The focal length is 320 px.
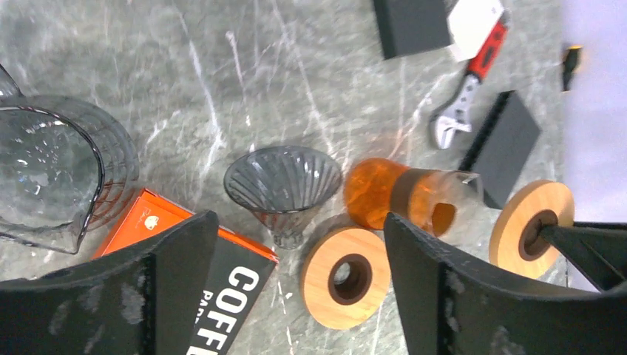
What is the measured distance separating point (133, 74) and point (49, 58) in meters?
0.06

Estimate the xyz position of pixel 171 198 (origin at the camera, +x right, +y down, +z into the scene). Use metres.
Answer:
(-0.135, 0.018, 0.303)

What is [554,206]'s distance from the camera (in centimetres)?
34.2

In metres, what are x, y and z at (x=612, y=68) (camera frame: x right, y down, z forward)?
(0.539, -0.199, 0.568)

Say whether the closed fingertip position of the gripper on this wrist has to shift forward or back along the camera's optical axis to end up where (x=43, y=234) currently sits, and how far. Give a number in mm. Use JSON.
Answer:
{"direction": "forward", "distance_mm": 41}

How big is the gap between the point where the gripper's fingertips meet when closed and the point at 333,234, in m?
0.22

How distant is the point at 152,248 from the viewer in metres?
0.10

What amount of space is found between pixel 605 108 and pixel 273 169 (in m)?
0.65

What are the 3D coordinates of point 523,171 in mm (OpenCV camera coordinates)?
(371, -15, 556)

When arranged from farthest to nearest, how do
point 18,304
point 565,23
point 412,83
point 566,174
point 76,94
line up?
point 566,174, point 565,23, point 412,83, point 76,94, point 18,304

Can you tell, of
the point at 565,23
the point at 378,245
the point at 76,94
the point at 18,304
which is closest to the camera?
the point at 18,304

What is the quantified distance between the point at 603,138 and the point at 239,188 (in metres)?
0.69

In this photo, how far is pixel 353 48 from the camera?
380 mm

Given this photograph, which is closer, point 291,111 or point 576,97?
point 291,111

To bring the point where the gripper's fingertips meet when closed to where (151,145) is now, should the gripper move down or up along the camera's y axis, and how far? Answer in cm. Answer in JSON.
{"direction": "up", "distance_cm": 4.9}

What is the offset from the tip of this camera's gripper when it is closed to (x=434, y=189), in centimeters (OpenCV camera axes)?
(11.4, -0.8, 13.3)

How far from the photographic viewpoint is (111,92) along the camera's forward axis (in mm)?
275

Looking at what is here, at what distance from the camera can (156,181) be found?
296mm

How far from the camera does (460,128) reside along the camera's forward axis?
45.0cm

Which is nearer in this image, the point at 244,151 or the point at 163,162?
the point at 163,162

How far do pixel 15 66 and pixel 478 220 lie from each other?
58.4 centimetres

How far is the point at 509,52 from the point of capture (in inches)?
20.23

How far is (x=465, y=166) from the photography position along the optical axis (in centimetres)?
47.0

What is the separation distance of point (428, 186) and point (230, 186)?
7.50 inches

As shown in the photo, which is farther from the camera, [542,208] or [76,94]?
[542,208]

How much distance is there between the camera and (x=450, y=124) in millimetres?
442

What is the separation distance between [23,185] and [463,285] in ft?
1.06
